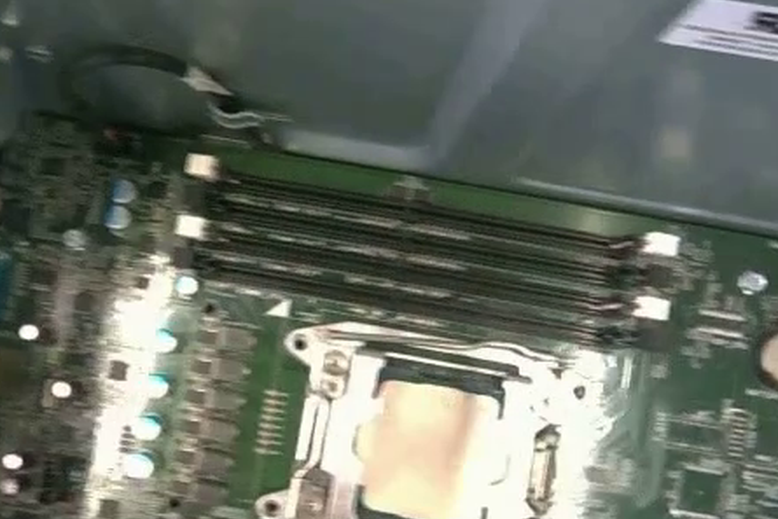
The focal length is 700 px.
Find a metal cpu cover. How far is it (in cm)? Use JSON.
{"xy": [429, 437], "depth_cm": 22.3}
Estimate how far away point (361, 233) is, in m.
0.233
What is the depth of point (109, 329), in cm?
23.4
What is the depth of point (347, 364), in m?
0.228
